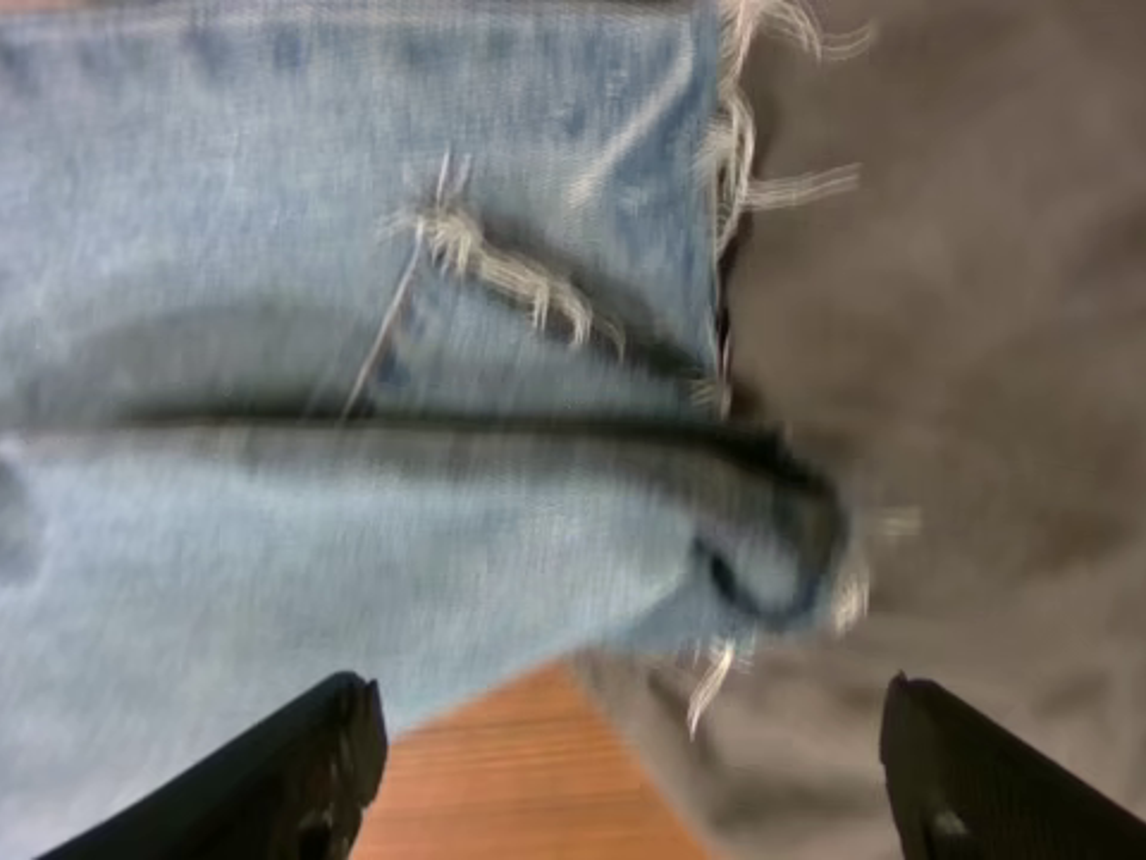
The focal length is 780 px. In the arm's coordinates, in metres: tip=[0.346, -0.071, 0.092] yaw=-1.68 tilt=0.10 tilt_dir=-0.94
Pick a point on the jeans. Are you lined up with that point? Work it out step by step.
Jeans: at (297, 349)
Spot straight below the gripper: (610, 486)
Error right in the image ≈ -0.068 m
Error up in the image ≈ 0.022 m
Image right, in the arm's axes = (cos(yaw), sin(yaw)) = (cos(-1.68), sin(-1.68)) = (-0.109, -0.994)
Image up, in the arm's axes = (-sin(yaw), cos(yaw)) = (0.994, -0.109)
Move = error right × image right + error up × image up = -0.068 × (-0.109, -0.994) + 0.022 × (0.994, -0.109) = (0.029, 0.065) m
Goal = tip + move = (0.346, -0.071) + (0.029, 0.065) = (0.375, -0.006) m
Length of the move = √(0.029² + 0.065²) = 0.071 m
Lined up (within 0.02 m)? 0.071 ≥ 0.02, so no
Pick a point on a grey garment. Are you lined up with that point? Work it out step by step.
Grey garment: at (1073, 330)
Spot straight below the gripper: (610, 486)
Error right in the image ≈ 0.089 m
Error up in the image ≈ 0.031 m
Image right, in the arm's axes = (cos(yaw), sin(yaw)) = (cos(-1.68), sin(-1.68)) = (-0.109, -0.994)
Image up, in the arm's axes = (-sin(yaw), cos(yaw)) = (0.994, -0.109)
Move = error right × image right + error up × image up = 0.089 × (-0.109, -0.994) + 0.031 × (0.994, -0.109) = (0.021, -0.092) m
Goal = tip + move = (0.346, -0.071) + (0.021, -0.092) = (0.367, -0.163) m
Length of the move = √(0.021² + (-0.092)²) = 0.094 m
Lined up (within 0.02 m)? 0.094 ≥ 0.02, so no
